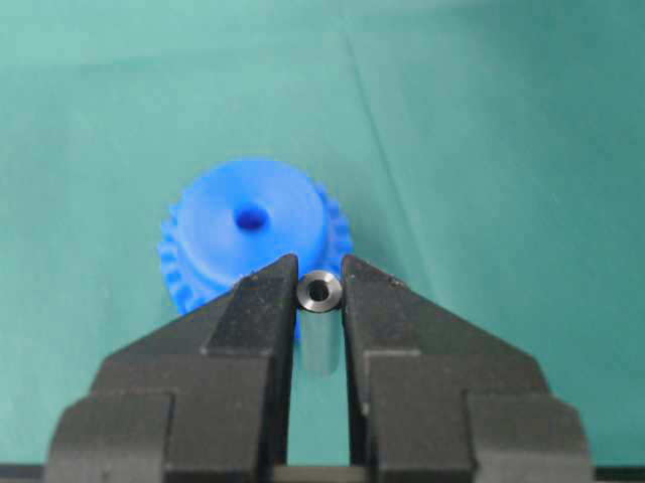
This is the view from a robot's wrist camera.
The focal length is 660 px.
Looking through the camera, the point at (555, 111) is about 349 mm away.
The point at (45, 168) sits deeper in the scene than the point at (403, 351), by 229 mm.
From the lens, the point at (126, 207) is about 315 mm away.
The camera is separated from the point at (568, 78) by 362 mm.
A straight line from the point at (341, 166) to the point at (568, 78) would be 141 mm long.
